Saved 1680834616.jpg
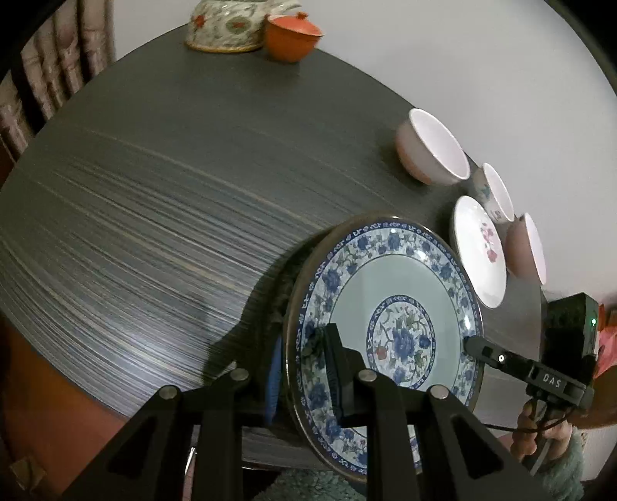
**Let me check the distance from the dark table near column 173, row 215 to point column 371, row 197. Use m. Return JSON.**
{"result_m": 0.207}

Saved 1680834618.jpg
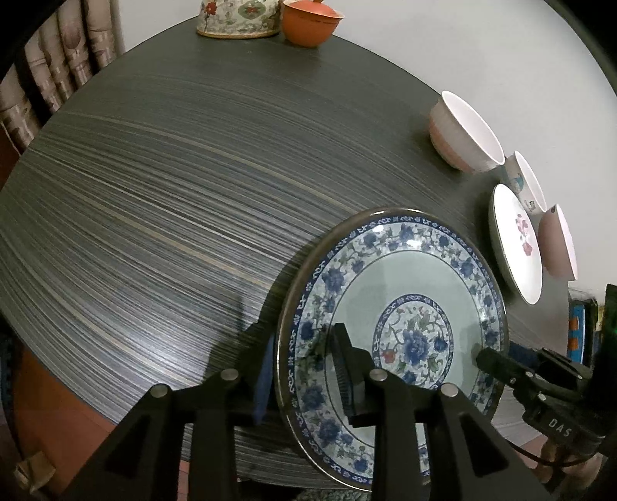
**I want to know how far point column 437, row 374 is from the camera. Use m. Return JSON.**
{"result_m": 0.153}

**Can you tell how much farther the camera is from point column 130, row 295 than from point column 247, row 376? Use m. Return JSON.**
{"result_m": 0.044}

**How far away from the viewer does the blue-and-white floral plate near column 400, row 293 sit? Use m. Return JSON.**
{"result_m": 0.158}

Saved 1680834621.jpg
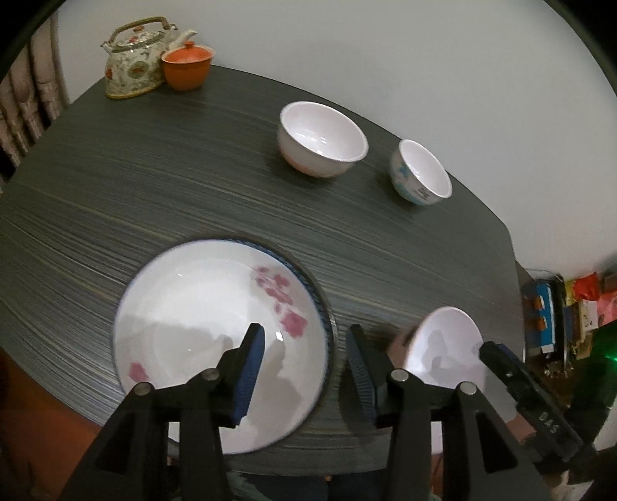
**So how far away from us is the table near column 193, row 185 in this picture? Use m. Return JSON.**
{"result_m": 0.225}

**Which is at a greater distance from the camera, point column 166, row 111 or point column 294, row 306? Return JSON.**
{"result": "point column 166, row 111"}

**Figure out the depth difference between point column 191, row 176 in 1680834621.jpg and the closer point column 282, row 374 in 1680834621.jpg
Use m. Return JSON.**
{"result_m": 0.040}

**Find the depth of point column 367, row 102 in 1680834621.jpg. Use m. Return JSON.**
{"result_m": 0.365}

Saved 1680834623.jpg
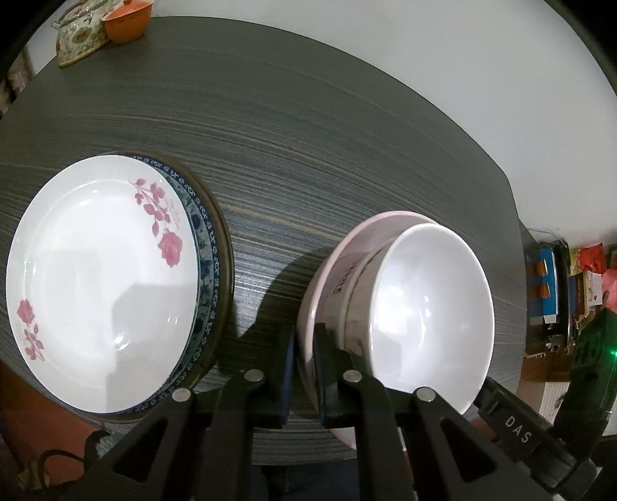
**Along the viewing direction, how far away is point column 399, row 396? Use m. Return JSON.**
{"result_m": 0.069}

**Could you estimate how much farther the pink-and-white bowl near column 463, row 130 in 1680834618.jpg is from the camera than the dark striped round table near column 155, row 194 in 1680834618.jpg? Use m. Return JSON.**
{"result_m": 0.038}

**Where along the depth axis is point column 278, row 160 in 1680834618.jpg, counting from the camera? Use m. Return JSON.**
{"result_m": 0.180}

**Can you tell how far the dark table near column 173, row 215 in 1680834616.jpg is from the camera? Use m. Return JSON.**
{"result_m": 0.172}

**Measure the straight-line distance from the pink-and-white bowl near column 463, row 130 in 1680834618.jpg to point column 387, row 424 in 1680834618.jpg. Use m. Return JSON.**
{"result_m": 0.266}

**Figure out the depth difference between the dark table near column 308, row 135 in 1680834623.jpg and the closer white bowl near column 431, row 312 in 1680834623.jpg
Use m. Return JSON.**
{"result_m": 0.057}

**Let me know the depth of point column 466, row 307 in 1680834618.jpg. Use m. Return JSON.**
{"result_m": 0.173}

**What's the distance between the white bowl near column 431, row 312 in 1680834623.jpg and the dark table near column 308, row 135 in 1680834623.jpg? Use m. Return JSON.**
{"result_m": 0.198}

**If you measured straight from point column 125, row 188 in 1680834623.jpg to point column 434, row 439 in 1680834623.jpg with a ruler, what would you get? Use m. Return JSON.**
{"result_m": 0.207}

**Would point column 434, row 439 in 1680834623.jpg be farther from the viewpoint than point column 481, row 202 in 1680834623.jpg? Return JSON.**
{"result": false}

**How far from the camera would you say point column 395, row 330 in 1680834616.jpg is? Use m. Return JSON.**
{"result_m": 0.193}

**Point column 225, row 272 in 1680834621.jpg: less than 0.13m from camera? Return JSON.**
{"result": false}

